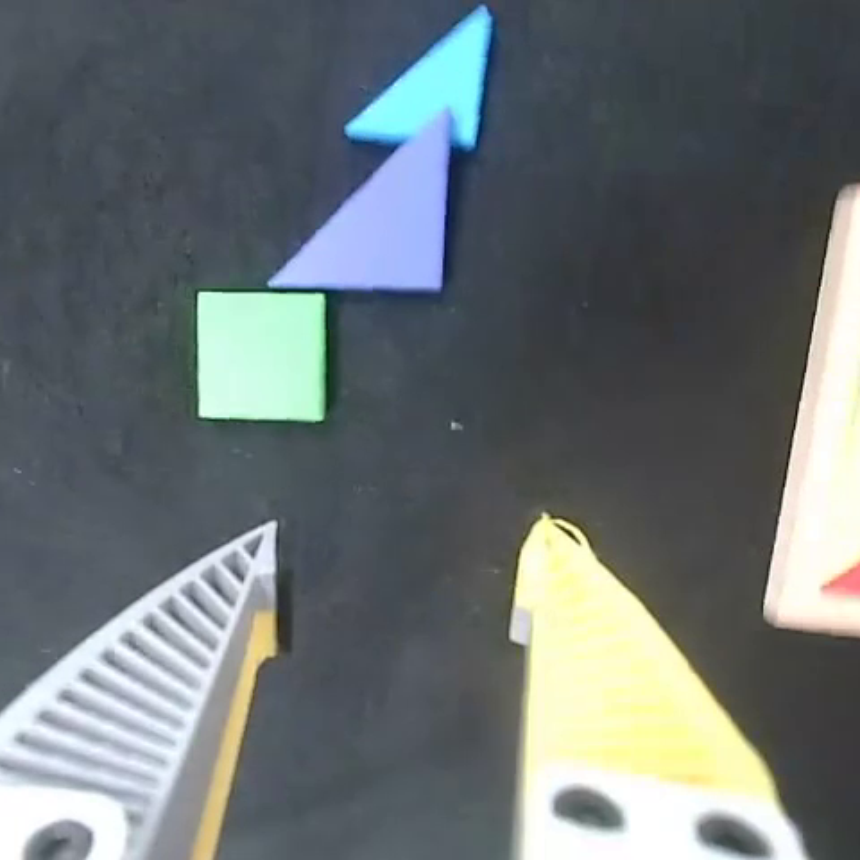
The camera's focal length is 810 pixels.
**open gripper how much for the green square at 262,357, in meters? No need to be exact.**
0.04 m, roughly.

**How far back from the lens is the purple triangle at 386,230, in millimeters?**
Estimated at 219 mm.

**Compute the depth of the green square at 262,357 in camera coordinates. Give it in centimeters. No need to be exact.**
22 cm, roughly.

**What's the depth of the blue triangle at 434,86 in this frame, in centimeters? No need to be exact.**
Around 22 cm.

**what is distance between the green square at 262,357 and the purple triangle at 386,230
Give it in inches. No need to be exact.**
Just about 2 in.

